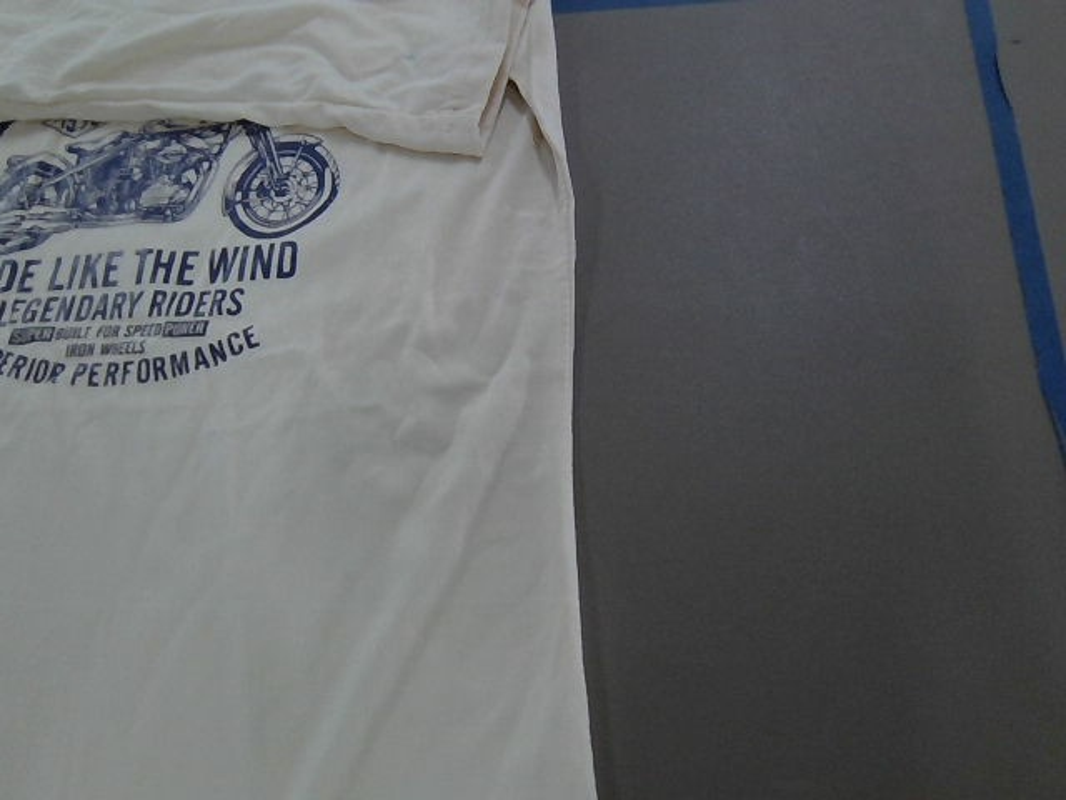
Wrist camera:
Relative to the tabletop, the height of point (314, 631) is 0 mm.
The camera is 260 mm above the tabletop.
